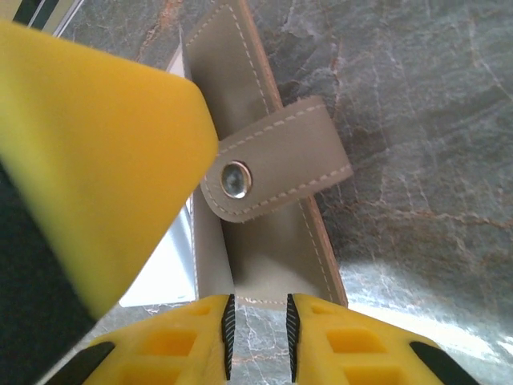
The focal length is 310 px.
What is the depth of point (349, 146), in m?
0.108
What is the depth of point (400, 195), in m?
0.101
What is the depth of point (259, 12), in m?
0.117
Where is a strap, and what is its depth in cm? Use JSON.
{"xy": [291, 152], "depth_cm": 7.5}
